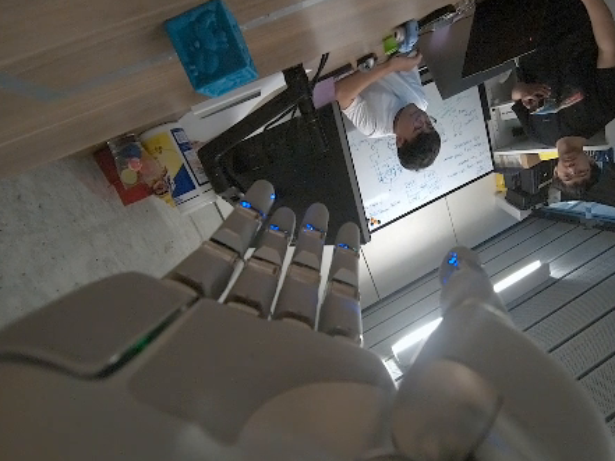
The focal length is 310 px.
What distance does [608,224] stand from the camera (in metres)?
2.136

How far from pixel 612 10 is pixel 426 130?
1197 mm

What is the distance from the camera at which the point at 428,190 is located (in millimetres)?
2317

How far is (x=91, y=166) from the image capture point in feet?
2.944

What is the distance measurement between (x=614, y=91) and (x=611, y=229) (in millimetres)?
1314

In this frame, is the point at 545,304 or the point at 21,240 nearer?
the point at 21,240

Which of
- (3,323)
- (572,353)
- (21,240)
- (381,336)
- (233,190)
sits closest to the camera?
(3,323)

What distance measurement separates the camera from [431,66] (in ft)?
3.519

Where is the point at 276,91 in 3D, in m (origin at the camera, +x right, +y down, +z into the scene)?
(-0.067, -0.310, 0.784)

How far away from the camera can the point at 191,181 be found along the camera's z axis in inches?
34.92

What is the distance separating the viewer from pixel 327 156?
2.860ft

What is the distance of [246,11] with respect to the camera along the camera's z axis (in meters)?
0.331

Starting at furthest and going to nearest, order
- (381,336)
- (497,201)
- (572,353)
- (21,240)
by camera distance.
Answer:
(497,201) > (381,336) > (572,353) > (21,240)

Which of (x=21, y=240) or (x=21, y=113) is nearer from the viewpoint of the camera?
(x=21, y=113)

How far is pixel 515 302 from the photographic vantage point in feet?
6.420

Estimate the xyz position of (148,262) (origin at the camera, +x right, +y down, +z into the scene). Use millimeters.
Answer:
(-449, 89, 973)

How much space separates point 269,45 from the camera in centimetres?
45.7

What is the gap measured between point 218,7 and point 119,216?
77.8 cm

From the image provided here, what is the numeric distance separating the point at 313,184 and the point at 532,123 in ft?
5.496

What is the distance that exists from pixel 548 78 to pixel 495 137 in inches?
32.22

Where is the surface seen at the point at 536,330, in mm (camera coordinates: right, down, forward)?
(1416, 575, 1699)

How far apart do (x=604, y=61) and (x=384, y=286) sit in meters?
1.957

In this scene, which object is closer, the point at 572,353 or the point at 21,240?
the point at 21,240
